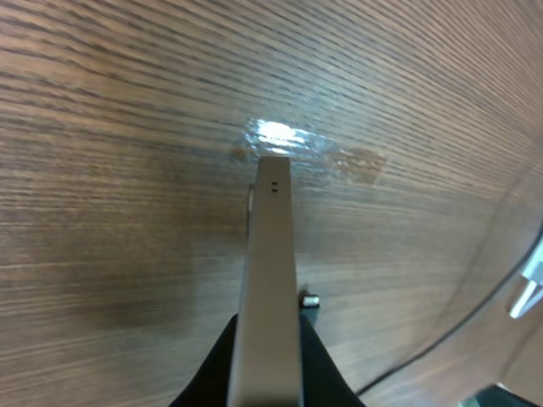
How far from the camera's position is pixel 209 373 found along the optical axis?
0.208 feet

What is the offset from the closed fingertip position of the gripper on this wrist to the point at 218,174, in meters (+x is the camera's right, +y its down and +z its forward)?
(-0.019, -0.045, 0.040)

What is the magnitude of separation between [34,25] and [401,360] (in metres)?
0.379

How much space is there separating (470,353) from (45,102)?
0.584 meters

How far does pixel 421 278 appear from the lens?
0.932 ft

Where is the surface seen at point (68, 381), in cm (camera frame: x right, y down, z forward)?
(-8.0, 7.0, 14.2)

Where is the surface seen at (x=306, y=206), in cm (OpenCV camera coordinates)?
(1.6, 0.1, 17.0)

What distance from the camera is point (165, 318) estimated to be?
6.11 inches

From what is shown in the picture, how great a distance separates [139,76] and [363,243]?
0.505 ft

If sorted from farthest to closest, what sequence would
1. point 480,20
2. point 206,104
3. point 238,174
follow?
point 480,20 → point 238,174 → point 206,104

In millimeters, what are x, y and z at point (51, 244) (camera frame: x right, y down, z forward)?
(-68, 13, 114)

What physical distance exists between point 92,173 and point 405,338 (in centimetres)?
31.3

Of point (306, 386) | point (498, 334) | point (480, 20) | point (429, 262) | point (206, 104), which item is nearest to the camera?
point (306, 386)

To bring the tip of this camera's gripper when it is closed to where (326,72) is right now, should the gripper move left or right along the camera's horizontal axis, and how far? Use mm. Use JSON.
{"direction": "right", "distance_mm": 22}

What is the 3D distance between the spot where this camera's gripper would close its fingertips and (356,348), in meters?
0.213

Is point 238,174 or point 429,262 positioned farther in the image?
point 429,262

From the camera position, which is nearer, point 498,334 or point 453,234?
point 453,234

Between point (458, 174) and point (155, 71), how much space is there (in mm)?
205

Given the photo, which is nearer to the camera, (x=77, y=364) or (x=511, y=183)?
(x=77, y=364)

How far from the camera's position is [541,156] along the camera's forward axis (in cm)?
30.4

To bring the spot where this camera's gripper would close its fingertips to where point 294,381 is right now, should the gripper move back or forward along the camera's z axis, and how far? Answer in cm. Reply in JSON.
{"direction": "back", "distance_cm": 4.0}

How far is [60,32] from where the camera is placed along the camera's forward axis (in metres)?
0.090

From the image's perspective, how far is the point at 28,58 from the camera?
3.50 inches

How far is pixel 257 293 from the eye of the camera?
0.066m

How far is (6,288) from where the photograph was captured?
11.2 cm

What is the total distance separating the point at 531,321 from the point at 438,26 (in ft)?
2.358

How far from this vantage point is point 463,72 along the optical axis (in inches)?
7.41
